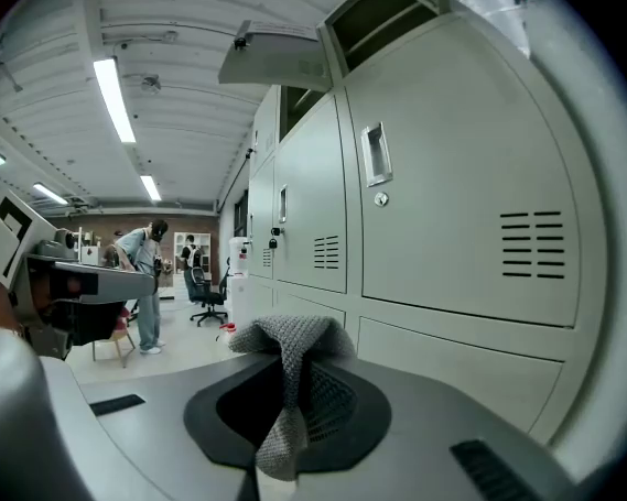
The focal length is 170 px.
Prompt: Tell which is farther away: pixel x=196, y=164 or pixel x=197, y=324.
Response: Pixel x=196, y=164

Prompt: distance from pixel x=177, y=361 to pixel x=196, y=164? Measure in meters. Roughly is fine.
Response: 3.3 m

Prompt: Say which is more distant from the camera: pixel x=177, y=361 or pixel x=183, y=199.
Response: Pixel x=183, y=199

